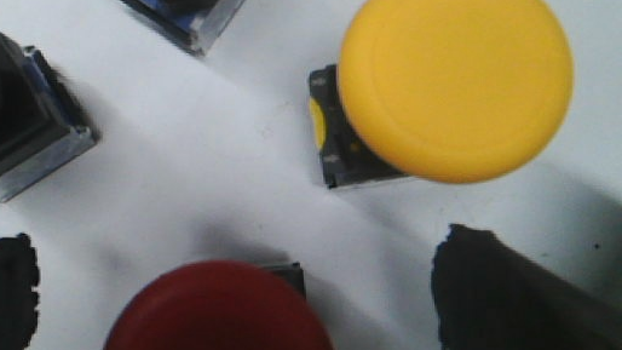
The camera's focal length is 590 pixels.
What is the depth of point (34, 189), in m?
0.18
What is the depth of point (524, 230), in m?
0.17
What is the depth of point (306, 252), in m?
0.17
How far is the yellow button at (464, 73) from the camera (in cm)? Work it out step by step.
Real size ≈ 3.8 cm
Endpoints: (341, 49), (569, 95)
Apparent size = √((569 - 341)² + (95 - 49)²) = 233 px
Distance = focal length × real size / apparent size = 590 × 3.8 / 233 = 9.6 cm
